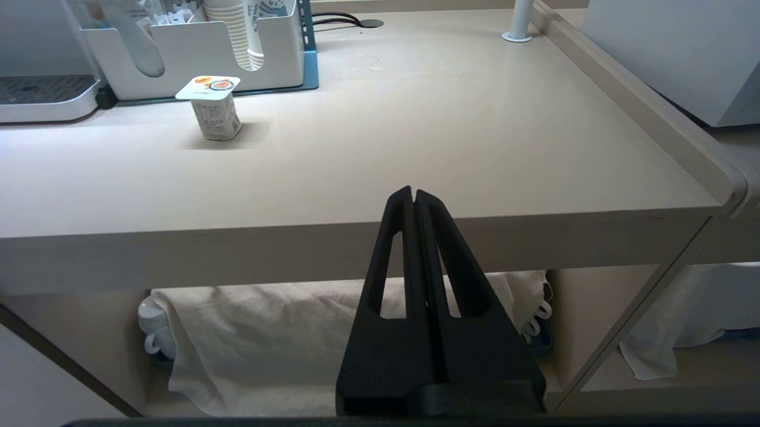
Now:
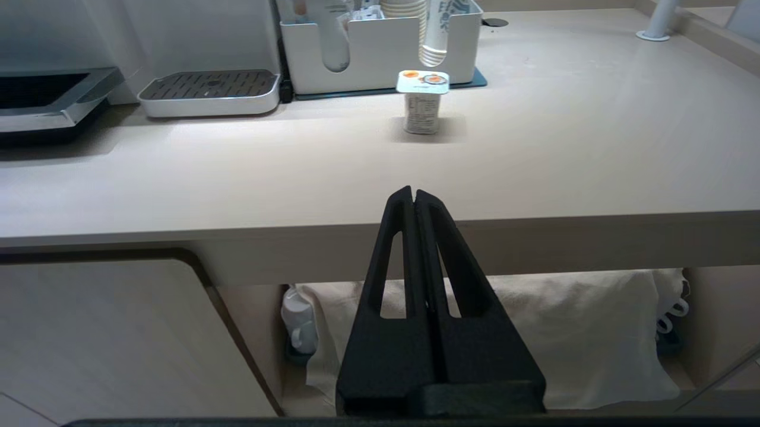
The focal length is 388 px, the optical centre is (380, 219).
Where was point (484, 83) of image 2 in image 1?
[316, 86]
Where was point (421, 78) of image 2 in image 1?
[208, 84]
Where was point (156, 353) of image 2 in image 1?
out of view
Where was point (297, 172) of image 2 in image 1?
[70, 181]
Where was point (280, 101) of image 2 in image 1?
[98, 107]
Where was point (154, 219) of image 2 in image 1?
out of view
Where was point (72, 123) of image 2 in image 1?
out of view
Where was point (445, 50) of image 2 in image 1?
[262, 53]
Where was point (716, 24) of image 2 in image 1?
[572, 25]
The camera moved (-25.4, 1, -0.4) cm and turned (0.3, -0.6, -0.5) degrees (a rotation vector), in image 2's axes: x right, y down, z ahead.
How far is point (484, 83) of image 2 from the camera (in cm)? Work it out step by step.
Same point in image 1: (316, 86)
Lens distortion: small
With the camera's turn undone = (316, 86) rotated by (-0.3, 0.6, 0.5) degrees = (321, 88)
Disparity in x = 321 - 484 = -163 px
Pixels from centre = 321 - 380 = -59 px
Depth = (focal length · move right - pixels from centre · move ahead) / disparity = (388 · (-25.4) - (-59) · (-0.4)) / (-163) = (-9855.2 - 23.6) / (-163) = -9878.8 / (-163) = 60.6 cm
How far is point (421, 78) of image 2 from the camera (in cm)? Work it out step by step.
Same point in image 1: (208, 84)
Lens distortion: small
With the camera's turn undone = (208, 84) rotated by (-0.3, 0.6, 0.5) degrees = (214, 85)
Disparity in x = 214 - 421 = -207 px
Pixels from centre = 214 - 380 = -166 px
Depth = (focal length · move right - pixels from centre · move ahead) / disparity = (388 · (-25.4) - (-166) · (-0.4)) / (-207) = (-9855.2 - 66.4) / (-207) = -9921.6 / (-207) = 47.9 cm
